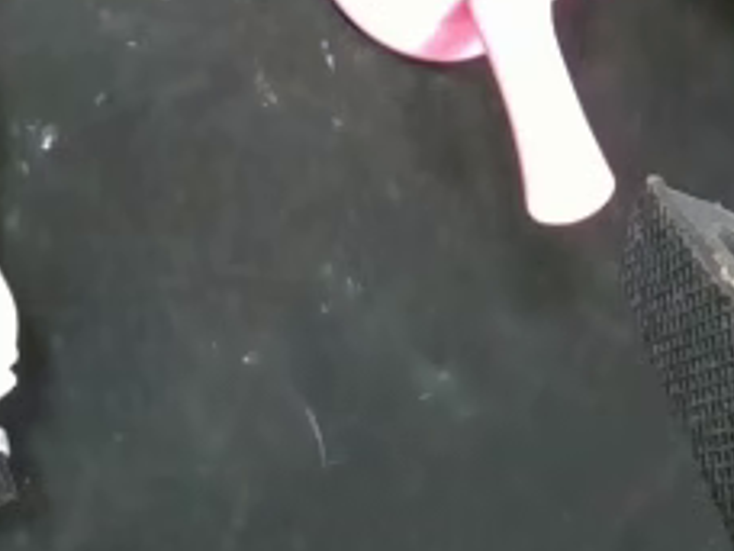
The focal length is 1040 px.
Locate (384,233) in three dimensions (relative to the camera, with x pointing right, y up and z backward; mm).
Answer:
(4, 13, -330)

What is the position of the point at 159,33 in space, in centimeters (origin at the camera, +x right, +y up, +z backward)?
(-6.4, 7.5, -31.7)

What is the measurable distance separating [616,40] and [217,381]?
0.209 metres

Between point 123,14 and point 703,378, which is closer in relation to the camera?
point 703,378

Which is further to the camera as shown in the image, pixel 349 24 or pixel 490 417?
pixel 349 24

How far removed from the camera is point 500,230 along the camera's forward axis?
35.0cm

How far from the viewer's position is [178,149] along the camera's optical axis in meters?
0.306

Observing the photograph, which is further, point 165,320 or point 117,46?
point 117,46

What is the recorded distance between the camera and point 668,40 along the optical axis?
1.363ft

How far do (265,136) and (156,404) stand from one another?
0.093m

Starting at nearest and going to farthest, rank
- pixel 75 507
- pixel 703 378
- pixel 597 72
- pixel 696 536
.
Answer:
pixel 703 378 < pixel 75 507 < pixel 696 536 < pixel 597 72

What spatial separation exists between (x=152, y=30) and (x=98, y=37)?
18mm

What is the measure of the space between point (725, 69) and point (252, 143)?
200 millimetres

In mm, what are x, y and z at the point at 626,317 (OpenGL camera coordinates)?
(82, -14, -363)

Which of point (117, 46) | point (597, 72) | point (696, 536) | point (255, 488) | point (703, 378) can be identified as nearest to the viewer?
point (703, 378)

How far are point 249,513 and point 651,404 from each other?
143 mm

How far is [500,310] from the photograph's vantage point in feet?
1.113

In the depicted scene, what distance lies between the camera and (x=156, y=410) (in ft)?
0.909

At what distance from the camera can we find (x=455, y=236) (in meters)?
0.341

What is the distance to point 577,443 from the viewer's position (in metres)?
0.336

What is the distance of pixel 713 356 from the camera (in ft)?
0.364

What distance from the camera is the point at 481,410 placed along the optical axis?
1.061 ft
